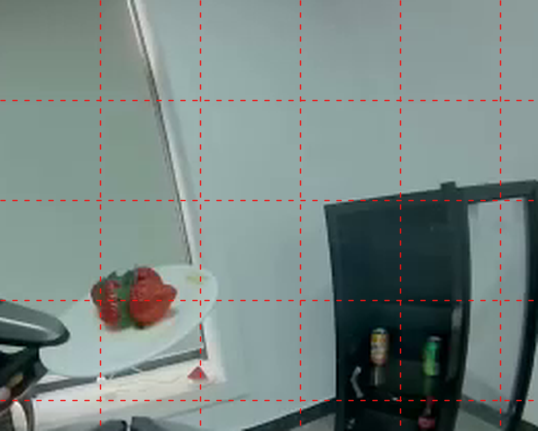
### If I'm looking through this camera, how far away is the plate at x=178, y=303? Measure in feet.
0.7 feet

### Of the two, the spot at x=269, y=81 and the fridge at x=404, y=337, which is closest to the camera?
the fridge at x=404, y=337

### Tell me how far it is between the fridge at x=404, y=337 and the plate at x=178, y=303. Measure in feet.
3.8 feet

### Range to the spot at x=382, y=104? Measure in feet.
5.5 feet

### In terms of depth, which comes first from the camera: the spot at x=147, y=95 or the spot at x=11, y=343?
the spot at x=11, y=343

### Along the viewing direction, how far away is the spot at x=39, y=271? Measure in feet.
3.5 feet

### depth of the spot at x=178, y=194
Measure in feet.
4.6 feet

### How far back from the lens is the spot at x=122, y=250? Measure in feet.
4.2 feet

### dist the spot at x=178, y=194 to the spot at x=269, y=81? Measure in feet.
2.2 feet

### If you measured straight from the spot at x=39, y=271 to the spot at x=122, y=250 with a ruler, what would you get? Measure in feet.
1.3 feet

